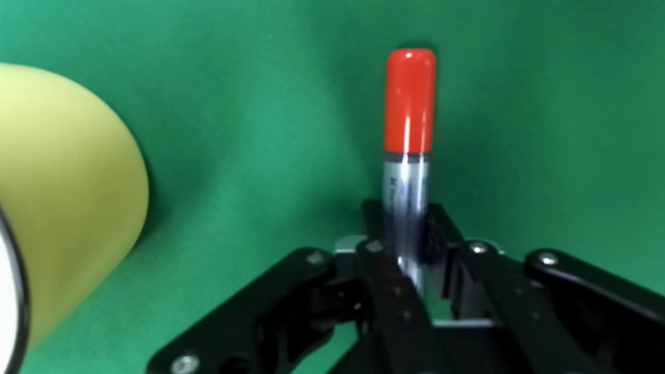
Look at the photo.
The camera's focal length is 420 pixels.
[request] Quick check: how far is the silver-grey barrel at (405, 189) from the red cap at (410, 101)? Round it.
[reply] 3 centimeters
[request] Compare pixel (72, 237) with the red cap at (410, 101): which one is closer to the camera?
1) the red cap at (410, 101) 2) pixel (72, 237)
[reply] 2) pixel (72, 237)
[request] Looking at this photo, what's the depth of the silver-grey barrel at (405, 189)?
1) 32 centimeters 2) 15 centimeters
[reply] 2) 15 centimeters
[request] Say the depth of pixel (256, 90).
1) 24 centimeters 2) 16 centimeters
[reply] 2) 16 centimeters
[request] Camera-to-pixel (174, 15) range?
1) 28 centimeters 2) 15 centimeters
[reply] 2) 15 centimeters
